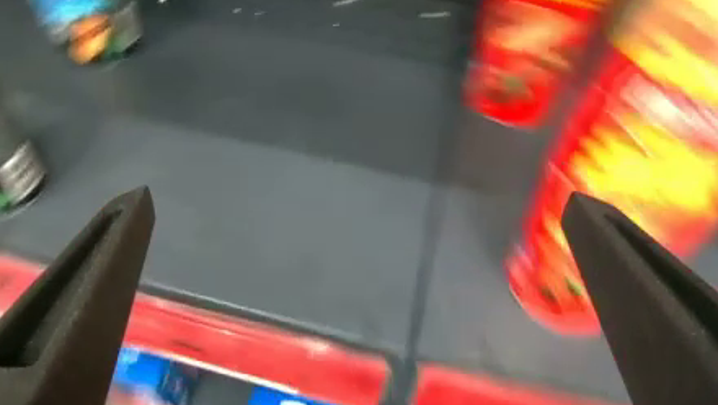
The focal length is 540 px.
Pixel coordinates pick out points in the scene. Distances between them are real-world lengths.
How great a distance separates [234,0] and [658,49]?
41.4 cm

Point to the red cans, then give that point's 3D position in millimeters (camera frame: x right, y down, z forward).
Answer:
(686, 124), at (133, -32, 227)

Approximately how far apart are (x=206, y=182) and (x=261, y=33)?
182 mm

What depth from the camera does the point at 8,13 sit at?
503 millimetres

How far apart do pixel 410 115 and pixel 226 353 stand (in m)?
0.234

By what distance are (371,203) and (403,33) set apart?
7.95 inches

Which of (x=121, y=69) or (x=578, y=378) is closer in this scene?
(x=578, y=378)

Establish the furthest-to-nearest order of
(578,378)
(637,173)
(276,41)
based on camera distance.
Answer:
(276,41) → (578,378) → (637,173)

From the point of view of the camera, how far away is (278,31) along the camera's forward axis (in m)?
0.498

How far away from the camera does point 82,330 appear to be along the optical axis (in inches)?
3.26

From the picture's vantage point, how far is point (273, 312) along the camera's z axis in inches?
12.73

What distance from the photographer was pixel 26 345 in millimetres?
78

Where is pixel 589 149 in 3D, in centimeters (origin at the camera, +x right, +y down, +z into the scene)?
(10.8, -2.5, 26.0)

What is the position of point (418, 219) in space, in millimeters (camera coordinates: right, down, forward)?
(41, 12, 373)

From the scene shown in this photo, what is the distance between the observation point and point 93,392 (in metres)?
0.087

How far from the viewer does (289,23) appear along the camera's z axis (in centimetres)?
50.5

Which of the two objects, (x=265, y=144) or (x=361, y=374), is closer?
(x=361, y=374)

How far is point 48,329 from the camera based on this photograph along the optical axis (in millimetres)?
81
